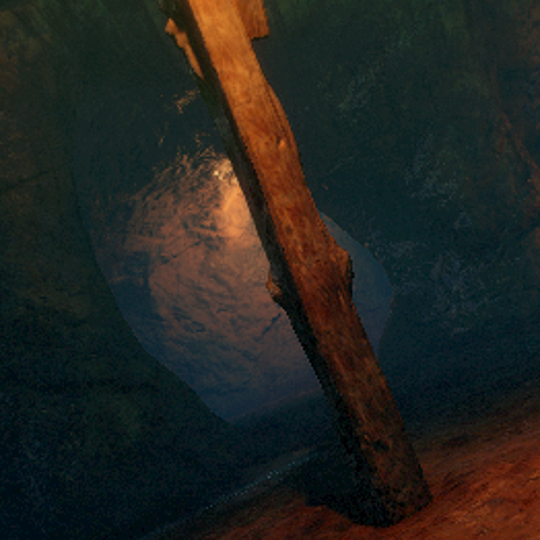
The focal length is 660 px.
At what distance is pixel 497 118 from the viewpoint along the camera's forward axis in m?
9.43

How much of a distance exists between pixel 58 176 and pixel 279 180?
14.9ft

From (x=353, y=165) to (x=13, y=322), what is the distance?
18.9 feet

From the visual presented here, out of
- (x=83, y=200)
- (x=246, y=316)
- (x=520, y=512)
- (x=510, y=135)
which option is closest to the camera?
(x=520, y=512)

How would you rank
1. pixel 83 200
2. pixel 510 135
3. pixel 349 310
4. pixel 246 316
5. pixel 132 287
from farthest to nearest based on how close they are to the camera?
1. pixel 246 316
2. pixel 132 287
3. pixel 83 200
4. pixel 510 135
5. pixel 349 310

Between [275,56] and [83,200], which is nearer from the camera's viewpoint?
[275,56]

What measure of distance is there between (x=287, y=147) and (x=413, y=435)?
9.49ft

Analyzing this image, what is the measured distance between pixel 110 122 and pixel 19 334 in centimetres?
442

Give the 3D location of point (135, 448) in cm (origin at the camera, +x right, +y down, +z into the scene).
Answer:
(-132, 181, 659)

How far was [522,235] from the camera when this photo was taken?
9.21 meters

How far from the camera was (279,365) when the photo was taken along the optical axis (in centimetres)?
1623

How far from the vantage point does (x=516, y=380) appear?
597cm

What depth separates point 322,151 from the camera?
422 inches

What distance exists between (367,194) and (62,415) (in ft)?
22.0

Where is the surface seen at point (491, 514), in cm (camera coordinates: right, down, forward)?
(93, 102, 253)

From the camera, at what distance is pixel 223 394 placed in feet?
52.5

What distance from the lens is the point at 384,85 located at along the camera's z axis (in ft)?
30.2

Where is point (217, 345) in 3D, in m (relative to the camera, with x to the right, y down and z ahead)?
(-1.22, 1.96, 16.56)

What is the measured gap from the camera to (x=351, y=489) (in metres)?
4.17

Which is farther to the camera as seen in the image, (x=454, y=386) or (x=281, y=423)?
(x=281, y=423)

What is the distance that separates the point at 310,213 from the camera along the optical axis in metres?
3.34

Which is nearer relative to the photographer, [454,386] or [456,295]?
[454,386]

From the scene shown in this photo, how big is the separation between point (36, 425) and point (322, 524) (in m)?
4.02
